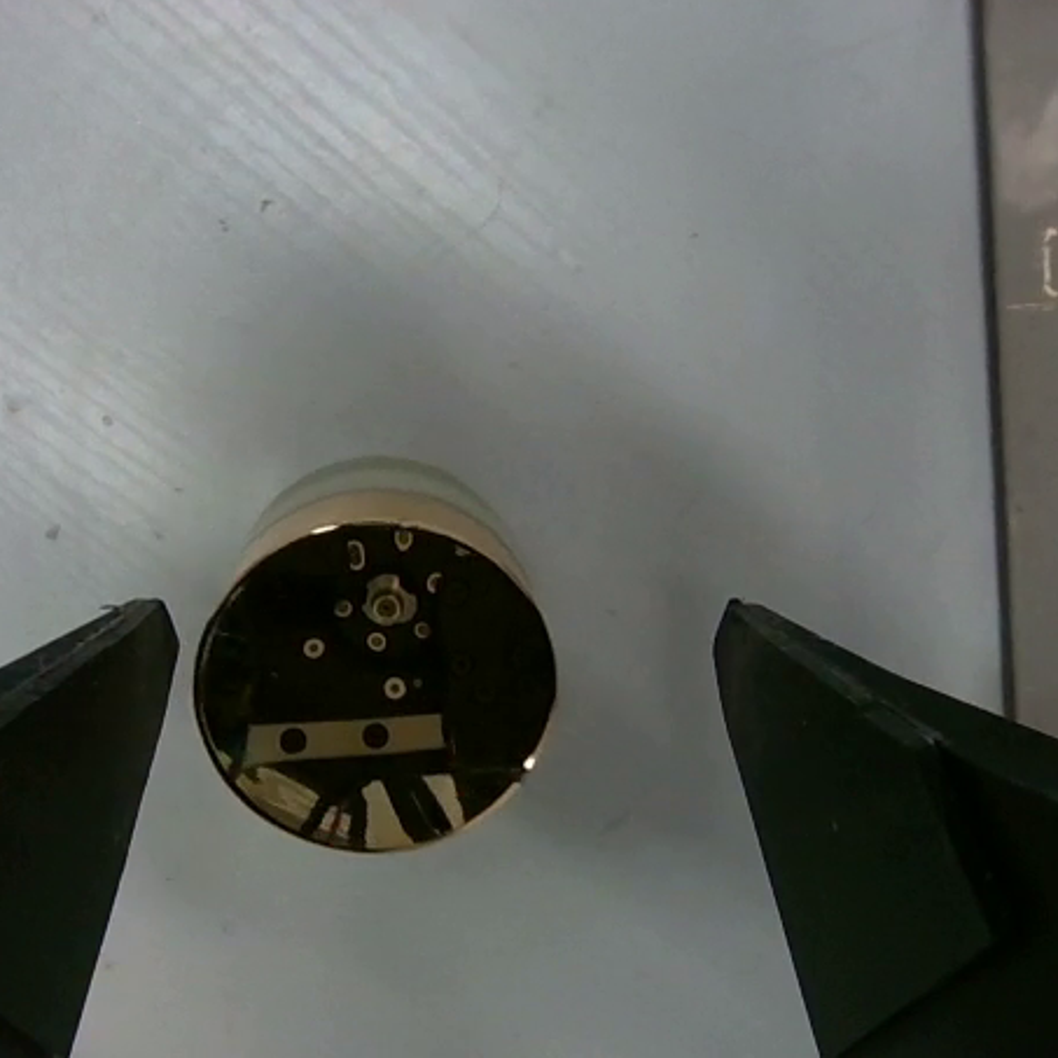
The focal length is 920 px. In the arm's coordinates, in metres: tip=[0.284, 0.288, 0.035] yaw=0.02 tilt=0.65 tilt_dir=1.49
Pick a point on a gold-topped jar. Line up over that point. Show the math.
Gold-topped jar: at (379, 685)
Spot straight below the gripper: (438, 622)
Offset right in the picture ≈ -0.009 m
Offset up in the picture ≈ -0.007 m
Picture right, in the arm's axes = (cos(yaw), sin(yaw)) = (cos(0.02), sin(0.02)) = (1.000, 0.020)
Picture up, in the arm's axes = (-sin(yaw), cos(yaw)) = (-0.020, 1.000)
Move = offset right × picture right + offset up × picture up = -0.009 × (1.000, 0.020) + (-0.007) × (-0.020, 1.000) = (-0.009, -0.007) m
Goal = tip + move = (0.284, 0.288) + (-0.009, -0.007) = (0.275, 0.281) m
Distance to move = √((-0.009)² + (-0.007)²) = 0.011 m
Lined up to begin with (within 0.02 m)? 0.011 < 0.02, so yes
